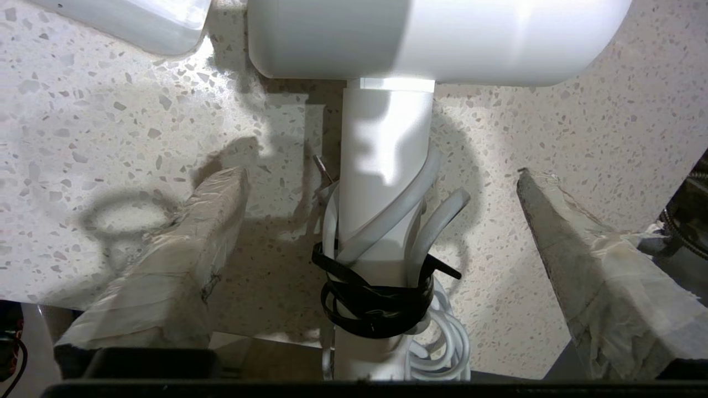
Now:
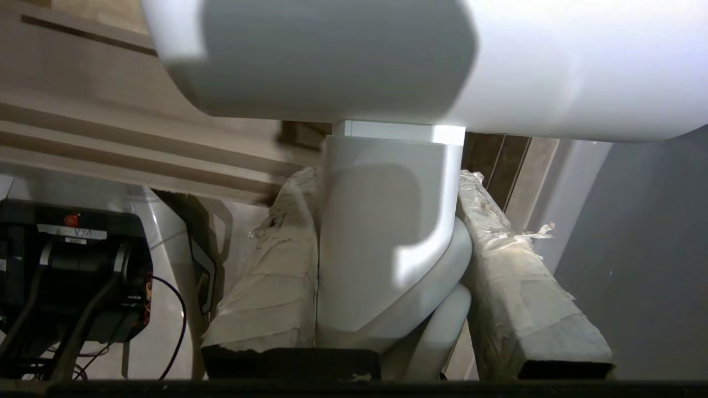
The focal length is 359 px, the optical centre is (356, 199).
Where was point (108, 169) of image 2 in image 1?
out of view
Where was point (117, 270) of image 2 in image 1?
out of view
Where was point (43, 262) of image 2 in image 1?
out of view
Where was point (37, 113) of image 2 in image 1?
out of view
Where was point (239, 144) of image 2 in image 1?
hidden
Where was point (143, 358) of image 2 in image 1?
out of view
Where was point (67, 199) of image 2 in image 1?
out of view
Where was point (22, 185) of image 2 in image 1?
out of view
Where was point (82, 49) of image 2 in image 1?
out of view
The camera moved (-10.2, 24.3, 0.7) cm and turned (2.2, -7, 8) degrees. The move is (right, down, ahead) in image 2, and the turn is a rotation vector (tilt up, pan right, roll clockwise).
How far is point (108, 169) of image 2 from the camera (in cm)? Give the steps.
Same point in image 1: out of view, so can't triangulate
Estimated depth ≈ 53.2 cm
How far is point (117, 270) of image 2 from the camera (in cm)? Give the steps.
Same point in image 1: out of view, so can't triangulate
Estimated depth ≈ 80.6 cm
